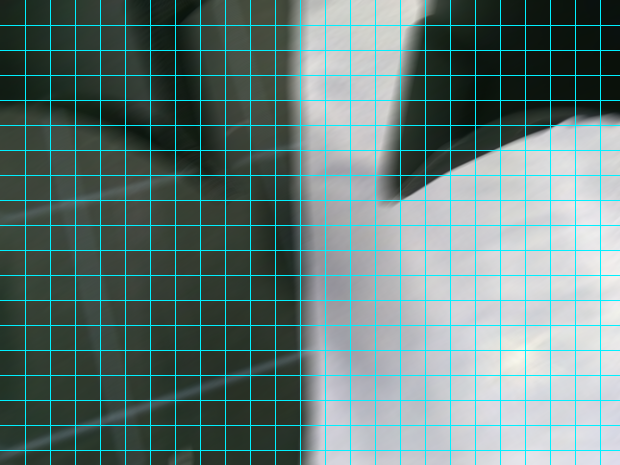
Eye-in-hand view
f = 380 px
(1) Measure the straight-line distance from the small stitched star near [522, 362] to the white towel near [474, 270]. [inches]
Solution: 2.3
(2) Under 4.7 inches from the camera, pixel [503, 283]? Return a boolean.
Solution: false
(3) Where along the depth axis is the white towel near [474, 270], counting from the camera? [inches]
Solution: 8.4
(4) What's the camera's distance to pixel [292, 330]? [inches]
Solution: 7.8
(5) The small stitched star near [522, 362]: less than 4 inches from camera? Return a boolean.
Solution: false
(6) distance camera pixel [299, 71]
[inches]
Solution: 8.6
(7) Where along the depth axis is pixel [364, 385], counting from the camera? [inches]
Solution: 7.8
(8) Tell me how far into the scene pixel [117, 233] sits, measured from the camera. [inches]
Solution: 7.6
